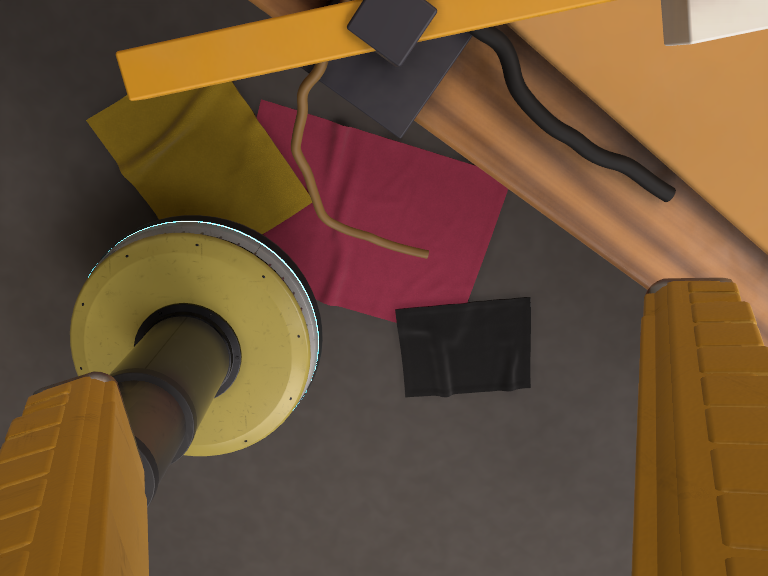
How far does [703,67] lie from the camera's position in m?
0.629

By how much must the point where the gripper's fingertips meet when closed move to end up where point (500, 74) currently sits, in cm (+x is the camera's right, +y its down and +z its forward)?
(10.9, -22.1, 48.6)

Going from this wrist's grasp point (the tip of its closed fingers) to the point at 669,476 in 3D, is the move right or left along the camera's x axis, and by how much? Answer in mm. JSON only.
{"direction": "right", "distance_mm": 37}

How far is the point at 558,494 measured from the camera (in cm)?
168.9

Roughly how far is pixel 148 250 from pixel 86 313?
171 mm

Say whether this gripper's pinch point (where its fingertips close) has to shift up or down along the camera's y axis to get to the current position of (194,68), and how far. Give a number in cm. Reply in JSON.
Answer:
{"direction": "up", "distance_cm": 15.7}

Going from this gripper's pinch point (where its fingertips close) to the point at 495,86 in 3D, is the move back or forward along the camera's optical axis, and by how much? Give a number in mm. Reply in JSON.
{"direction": "forward", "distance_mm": 490}

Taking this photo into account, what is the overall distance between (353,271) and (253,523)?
0.695 m

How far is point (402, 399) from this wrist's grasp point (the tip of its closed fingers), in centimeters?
146.9

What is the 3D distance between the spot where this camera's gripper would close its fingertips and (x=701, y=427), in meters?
0.082

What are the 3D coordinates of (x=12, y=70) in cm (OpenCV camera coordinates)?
(-74.5, -43.6, 140.4)

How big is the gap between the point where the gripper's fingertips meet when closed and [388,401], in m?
1.471

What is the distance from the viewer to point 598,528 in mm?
1717

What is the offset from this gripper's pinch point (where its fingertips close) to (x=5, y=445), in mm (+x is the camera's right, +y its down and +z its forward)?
(-71, 8, -36)

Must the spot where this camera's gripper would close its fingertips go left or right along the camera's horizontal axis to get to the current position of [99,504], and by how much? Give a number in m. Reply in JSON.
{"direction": "left", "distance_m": 0.045}

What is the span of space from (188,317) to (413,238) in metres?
0.506

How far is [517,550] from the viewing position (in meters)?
1.738

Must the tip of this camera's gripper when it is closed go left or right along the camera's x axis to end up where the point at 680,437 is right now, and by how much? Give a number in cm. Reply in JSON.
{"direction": "right", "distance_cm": 4.1}

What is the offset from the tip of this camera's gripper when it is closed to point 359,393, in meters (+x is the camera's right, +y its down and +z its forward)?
(-0.056, 0.221, 1.446)

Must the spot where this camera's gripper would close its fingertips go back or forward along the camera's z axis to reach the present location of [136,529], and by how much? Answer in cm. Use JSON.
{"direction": "back", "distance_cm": 3.5}
